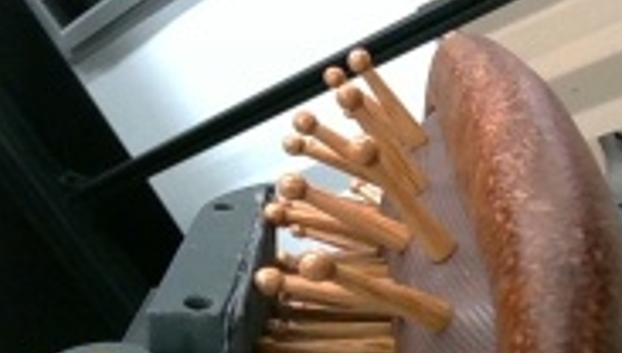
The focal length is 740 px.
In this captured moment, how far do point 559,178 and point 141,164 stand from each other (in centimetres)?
125.3

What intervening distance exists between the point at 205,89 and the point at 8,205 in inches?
17.04

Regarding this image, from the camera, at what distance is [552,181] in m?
0.075

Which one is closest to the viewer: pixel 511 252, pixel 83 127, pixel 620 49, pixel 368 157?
pixel 511 252

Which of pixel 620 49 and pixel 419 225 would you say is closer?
pixel 419 225

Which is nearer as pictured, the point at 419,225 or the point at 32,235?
the point at 419,225

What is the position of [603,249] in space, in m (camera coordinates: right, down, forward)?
(0.029, 0.007, 0.070)

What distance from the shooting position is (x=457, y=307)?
8.3 centimetres

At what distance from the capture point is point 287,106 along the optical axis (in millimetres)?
1104

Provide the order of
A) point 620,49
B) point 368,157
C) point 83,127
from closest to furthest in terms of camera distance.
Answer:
point 368,157, point 620,49, point 83,127

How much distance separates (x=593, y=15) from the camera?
1.194 meters

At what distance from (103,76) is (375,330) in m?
1.571

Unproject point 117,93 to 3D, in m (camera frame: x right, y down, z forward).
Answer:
(-0.404, -0.174, 1.590)

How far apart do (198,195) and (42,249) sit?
0.359 meters

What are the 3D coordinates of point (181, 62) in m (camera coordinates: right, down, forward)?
(-0.253, -0.225, 1.493)

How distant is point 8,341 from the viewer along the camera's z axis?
1387 mm

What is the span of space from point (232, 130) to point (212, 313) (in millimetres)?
1097

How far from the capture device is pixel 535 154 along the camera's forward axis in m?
0.078

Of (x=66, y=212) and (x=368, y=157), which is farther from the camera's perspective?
(x=66, y=212)

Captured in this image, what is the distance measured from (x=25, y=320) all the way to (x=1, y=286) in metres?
0.077

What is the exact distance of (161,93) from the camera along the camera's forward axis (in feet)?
5.077

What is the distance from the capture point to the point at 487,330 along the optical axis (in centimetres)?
7.8

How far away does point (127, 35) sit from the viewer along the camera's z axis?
151.3 cm
